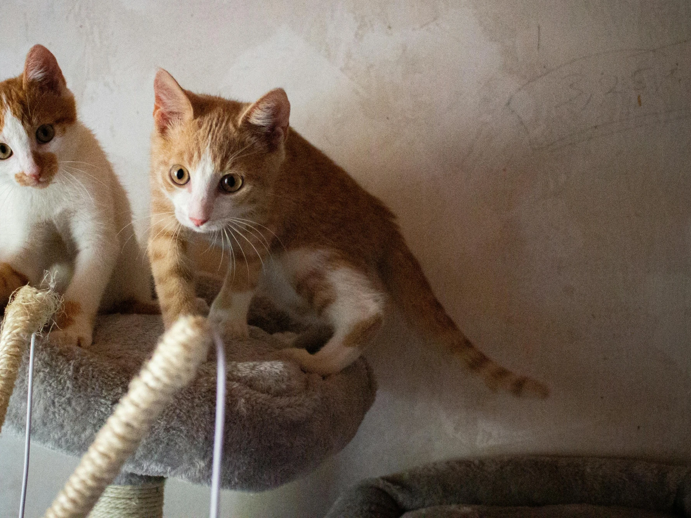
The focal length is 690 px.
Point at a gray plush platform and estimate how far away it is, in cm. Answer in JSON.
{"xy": [104, 373], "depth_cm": 43.6}
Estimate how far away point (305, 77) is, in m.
0.671
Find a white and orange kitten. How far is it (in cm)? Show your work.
Pixel: (282, 231)
Edge pixels: (155, 132), (544, 394)
Size in pixels = √((544 - 155)² + (394 - 132)²) = 469 px
Real size ≈ 37.3 cm
Depth = focal length · real size / size in pixels = 690 · 37.3 / 469 = 54.9 cm
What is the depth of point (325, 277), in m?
0.554
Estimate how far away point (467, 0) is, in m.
0.640
